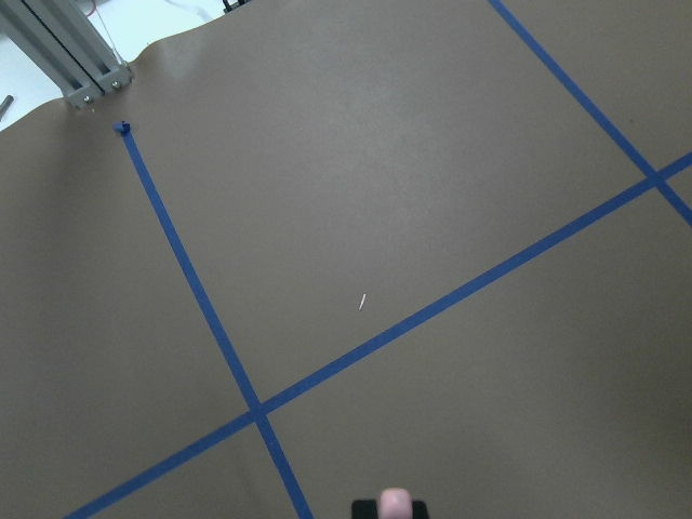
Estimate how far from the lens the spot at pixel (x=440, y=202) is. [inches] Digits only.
17.7
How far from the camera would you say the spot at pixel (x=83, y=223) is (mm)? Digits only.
488
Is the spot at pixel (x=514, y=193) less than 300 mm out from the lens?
no
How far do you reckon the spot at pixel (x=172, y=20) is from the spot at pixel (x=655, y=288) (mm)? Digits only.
677
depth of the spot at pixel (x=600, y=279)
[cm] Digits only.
41.0
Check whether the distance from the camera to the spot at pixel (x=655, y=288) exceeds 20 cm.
yes
